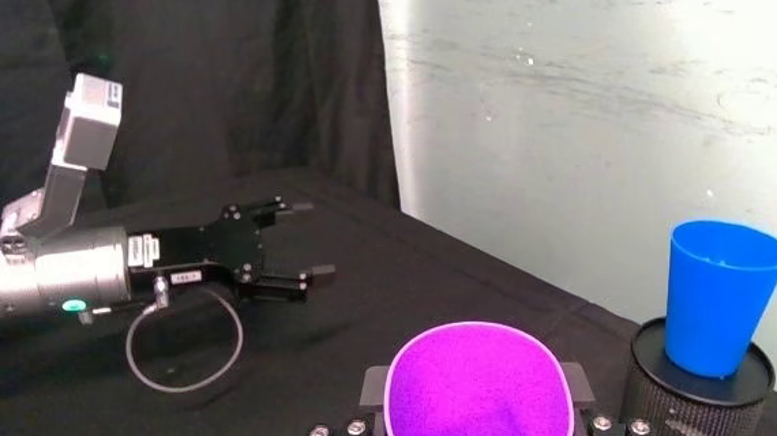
Estimate the physical length of the blue cup at (x=713, y=286) from the picture. [millimeters] Number only. -> 95
